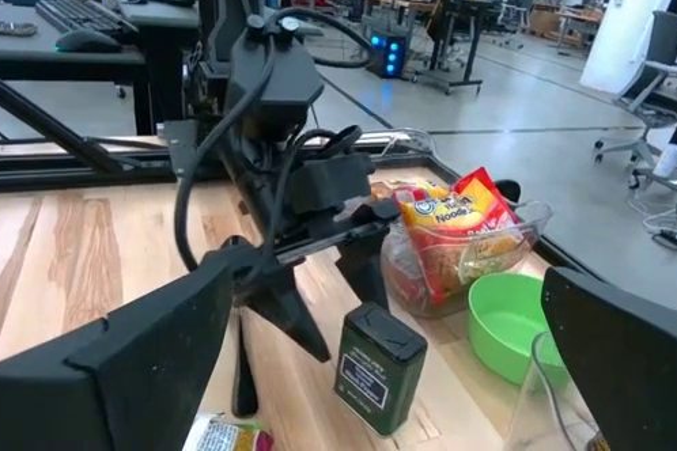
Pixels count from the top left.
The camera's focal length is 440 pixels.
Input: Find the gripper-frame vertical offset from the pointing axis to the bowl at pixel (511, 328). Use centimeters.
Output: 21.2 centimeters down.
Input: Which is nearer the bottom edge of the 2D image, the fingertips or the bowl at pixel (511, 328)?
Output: The bowl at pixel (511, 328).
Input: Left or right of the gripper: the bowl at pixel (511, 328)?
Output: Right.
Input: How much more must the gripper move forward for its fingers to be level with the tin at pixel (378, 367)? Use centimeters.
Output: ~15.2 centimeters.
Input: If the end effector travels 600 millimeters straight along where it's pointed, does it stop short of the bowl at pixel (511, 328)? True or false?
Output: False.
